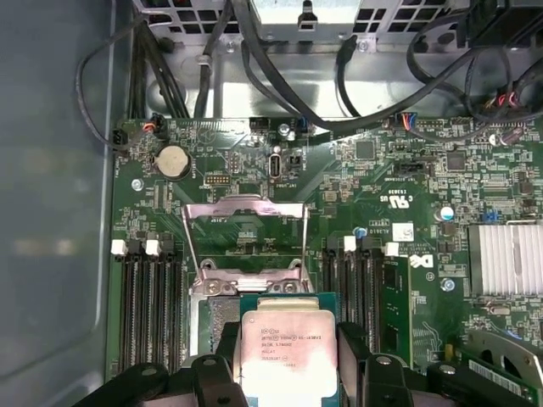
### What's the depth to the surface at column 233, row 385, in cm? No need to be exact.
Its depth is about 9 cm.

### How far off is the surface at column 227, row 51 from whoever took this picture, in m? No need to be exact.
0.24 m.

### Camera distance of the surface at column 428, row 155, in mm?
215 mm or so.

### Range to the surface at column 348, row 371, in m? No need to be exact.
Depth: 0.13 m.

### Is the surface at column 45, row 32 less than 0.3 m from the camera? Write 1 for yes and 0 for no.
1

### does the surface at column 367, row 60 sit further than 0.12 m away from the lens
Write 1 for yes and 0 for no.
1

